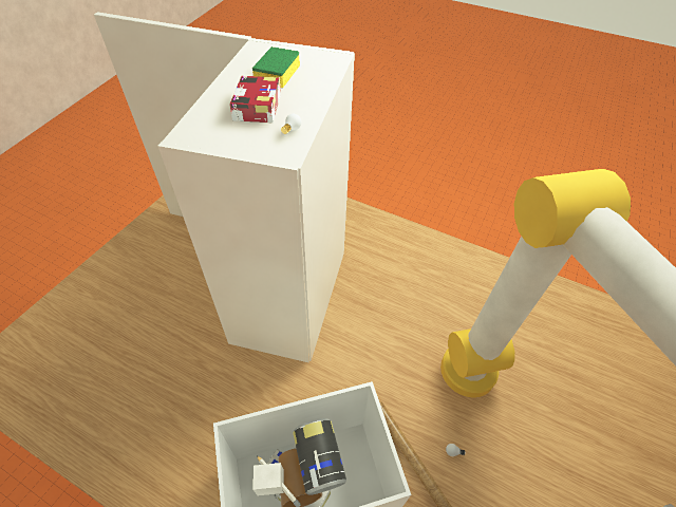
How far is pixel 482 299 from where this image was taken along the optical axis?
1.22 metres

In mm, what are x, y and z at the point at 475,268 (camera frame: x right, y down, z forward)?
(415, 46, 1291)

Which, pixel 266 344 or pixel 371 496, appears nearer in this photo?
pixel 371 496

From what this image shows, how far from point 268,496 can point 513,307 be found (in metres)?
0.62

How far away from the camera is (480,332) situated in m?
0.89

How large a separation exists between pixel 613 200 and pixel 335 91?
1.532 ft

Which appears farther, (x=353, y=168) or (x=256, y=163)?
(x=353, y=168)

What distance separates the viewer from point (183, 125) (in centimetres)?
67.8

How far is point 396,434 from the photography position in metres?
0.95

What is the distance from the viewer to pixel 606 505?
893 millimetres

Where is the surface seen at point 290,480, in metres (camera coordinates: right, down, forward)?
(-0.086, 0.413, 0.782)

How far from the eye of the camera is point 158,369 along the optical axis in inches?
41.83

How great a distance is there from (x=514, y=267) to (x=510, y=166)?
206.8 cm

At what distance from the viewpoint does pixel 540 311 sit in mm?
1199

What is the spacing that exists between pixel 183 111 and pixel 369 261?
653 millimetres

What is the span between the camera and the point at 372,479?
912mm

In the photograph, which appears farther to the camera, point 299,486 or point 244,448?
point 244,448
